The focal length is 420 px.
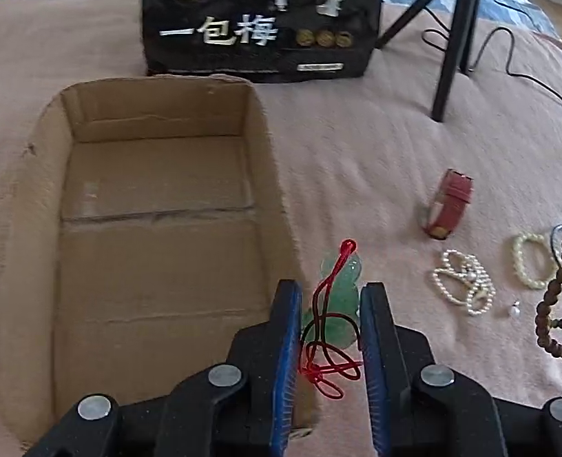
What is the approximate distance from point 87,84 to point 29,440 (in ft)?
0.836

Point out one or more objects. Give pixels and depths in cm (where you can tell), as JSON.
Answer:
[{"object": "open cardboard box", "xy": [63, 193], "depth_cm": 31.0}, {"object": "red watch", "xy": [452, 204], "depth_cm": 30.7}, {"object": "black printed bag", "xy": [264, 3], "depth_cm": 36.3}, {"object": "cream bead bracelet", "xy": [527, 259]}, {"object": "green jade pendant", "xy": [339, 297], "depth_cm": 12.3}, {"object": "pearl necklace", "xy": [465, 279]}]

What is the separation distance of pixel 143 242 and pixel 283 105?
0.195 meters

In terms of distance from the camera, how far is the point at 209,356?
0.872 ft

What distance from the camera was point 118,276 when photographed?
286 mm

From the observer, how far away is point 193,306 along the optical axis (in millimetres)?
283

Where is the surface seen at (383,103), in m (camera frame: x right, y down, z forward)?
(0.107, -0.131, 0.427)

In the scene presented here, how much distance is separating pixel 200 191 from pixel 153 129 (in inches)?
2.82

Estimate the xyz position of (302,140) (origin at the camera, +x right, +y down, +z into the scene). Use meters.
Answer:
(0.019, -0.080, 0.382)

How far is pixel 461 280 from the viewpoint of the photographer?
12.68 inches

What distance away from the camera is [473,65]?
49.8 cm

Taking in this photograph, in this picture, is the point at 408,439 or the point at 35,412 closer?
the point at 408,439

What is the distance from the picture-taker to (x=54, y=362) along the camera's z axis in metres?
0.247

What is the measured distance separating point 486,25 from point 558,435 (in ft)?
2.213

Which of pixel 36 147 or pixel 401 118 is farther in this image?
pixel 401 118

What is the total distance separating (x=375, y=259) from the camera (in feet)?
1.066

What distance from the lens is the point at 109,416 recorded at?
7.2 cm

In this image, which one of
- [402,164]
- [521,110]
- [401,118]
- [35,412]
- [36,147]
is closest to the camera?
[35,412]
